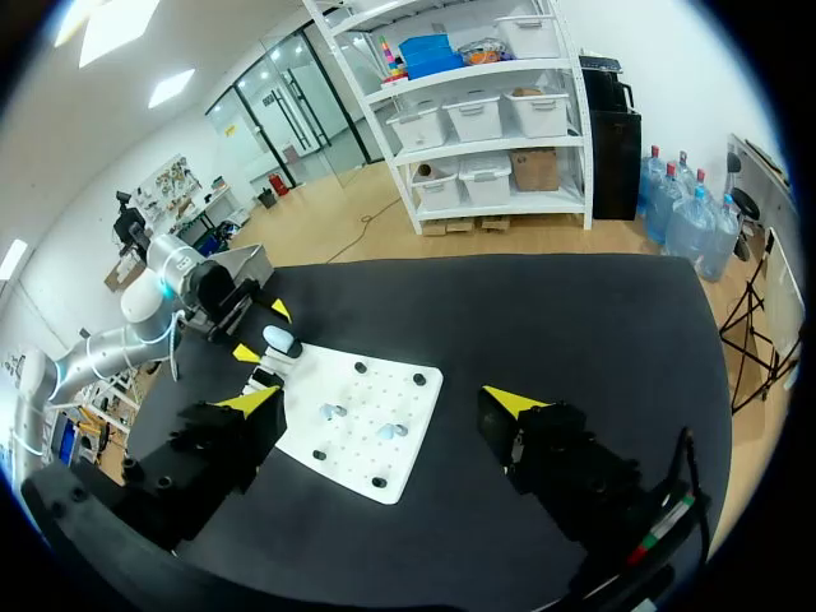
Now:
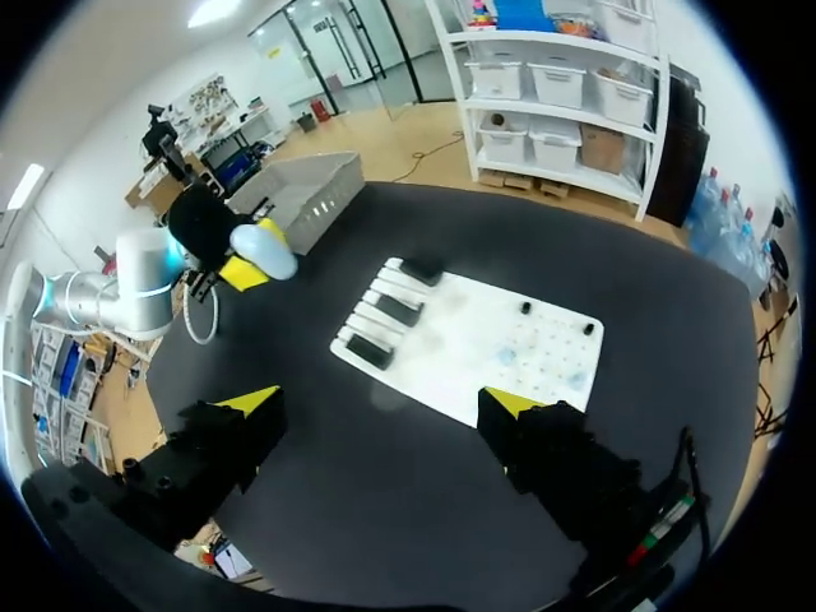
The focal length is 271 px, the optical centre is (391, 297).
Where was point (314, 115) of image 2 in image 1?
[273, 190]
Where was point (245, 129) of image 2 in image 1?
[210, 210]
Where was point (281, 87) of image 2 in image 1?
[240, 164]
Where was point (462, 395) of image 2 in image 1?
[308, 444]
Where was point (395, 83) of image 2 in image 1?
[342, 149]
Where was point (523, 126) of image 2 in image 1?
[453, 170]
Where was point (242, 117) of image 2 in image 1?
[207, 198]
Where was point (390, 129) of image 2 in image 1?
[342, 196]
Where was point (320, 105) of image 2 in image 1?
[278, 179]
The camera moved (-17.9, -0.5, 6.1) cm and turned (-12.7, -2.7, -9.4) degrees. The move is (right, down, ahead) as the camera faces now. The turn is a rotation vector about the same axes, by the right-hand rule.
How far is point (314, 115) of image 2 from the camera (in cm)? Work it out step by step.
In image 1: (273, 190)
Lens distortion: too large to triangulate
Estimated depth ≈ 364.5 cm
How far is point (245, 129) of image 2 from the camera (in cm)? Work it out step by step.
In image 1: (210, 210)
Lens distortion: too large to triangulate
Estimated depth ≈ 319.2 cm
